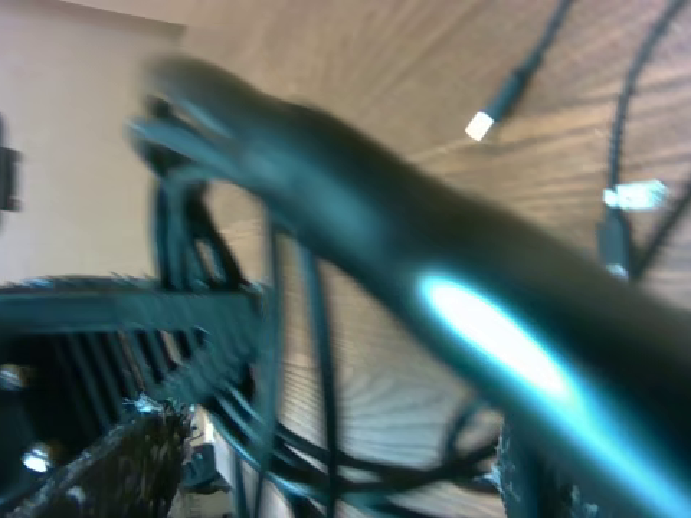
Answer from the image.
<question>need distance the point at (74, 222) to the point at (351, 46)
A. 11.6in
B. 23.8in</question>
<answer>B.</answer>
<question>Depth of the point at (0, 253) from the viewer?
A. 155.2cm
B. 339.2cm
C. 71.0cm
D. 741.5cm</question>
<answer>C.</answer>
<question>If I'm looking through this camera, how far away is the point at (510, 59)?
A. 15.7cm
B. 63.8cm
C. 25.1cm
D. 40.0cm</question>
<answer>C.</answer>
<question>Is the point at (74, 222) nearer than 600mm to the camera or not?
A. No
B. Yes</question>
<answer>A.</answer>
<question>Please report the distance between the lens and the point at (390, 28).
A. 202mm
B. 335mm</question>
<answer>B.</answer>
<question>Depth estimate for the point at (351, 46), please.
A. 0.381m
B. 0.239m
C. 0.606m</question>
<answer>A.</answer>
